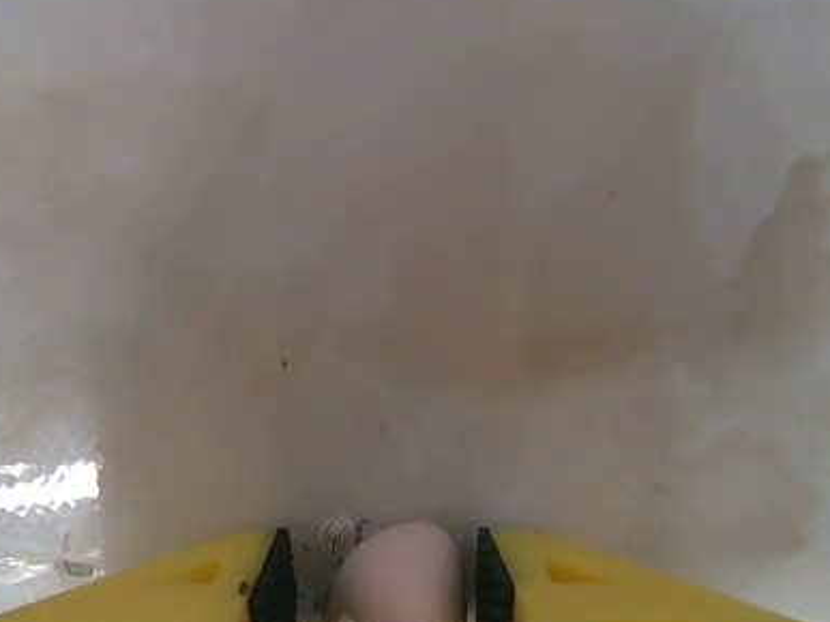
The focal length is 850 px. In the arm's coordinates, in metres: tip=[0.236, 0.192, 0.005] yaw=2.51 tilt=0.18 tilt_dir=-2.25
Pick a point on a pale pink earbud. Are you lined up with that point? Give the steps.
Pale pink earbud: at (408, 590)
Where the gripper would land: (385, 570)
Offset right in the image ≈ 0.002 m
Offset up in the image ≈ 0.003 m
Image right, in the arm's axes = (cos(yaw), sin(yaw)) = (cos(2.51), sin(2.51)) = (-0.807, 0.590)
Image up, in the arm's axes = (-sin(yaw), cos(yaw)) = (-0.590, -0.807)
Move = offset right × image right + offset up × image up = 0.002 × (-0.807, 0.590) + 0.003 × (-0.590, -0.807) = (-0.003, -0.001) m
Target = tip + move = (0.236, 0.192) + (-0.003, -0.001) = (0.233, 0.191) m
Length of the move = √((-0.003)² + (-0.001)²) = 0.003 m
Lined up (within 0.02 m)? 0.003 < 0.02, so yes
